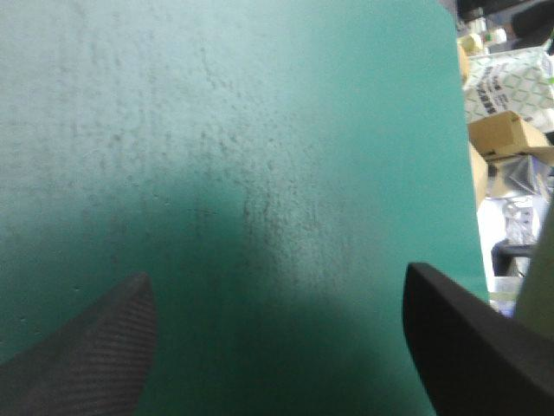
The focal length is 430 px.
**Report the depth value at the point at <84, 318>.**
~3.6 in.

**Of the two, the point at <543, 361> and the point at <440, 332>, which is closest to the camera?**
The point at <543, 361>.

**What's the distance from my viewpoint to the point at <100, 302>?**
~3.8 in.

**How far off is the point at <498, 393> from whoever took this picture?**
~2.9 in.

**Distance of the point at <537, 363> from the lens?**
~2.8 in.

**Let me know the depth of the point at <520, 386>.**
~2.6 in.

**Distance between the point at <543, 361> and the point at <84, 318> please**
~3.4 in.

